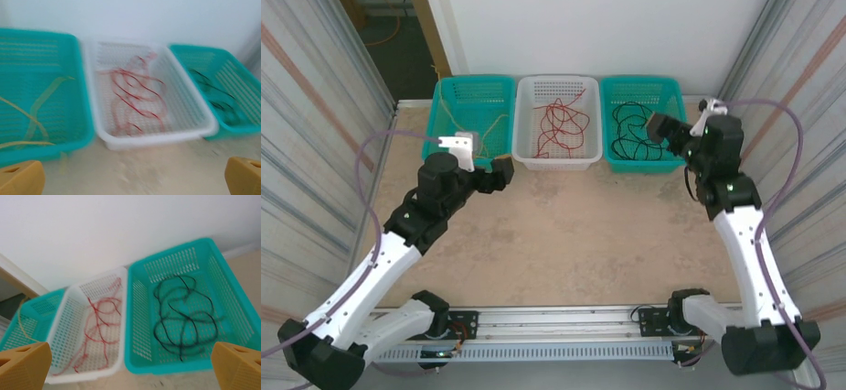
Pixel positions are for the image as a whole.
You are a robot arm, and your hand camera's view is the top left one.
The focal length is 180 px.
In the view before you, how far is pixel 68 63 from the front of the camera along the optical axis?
51.0cm

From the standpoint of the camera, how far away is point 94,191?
13.49 inches

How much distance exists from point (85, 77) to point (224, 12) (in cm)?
56.0

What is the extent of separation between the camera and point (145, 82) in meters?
0.595

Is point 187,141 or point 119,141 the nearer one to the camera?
point 119,141

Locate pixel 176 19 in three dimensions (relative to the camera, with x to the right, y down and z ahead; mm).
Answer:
(156, -265, 620)

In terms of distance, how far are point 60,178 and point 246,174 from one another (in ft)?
1.135

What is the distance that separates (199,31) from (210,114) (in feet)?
1.315

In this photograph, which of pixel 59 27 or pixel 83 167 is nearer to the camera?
pixel 83 167

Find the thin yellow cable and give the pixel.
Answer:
(41, 103)

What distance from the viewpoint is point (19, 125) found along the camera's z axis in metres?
0.392

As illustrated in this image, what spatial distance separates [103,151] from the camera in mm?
403

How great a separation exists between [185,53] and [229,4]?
22.5cm

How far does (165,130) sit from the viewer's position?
1.570ft

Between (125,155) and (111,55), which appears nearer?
(125,155)

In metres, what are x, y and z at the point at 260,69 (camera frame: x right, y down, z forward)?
(0.558, -0.122, 0.778)

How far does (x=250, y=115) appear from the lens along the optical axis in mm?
579

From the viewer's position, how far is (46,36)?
485mm
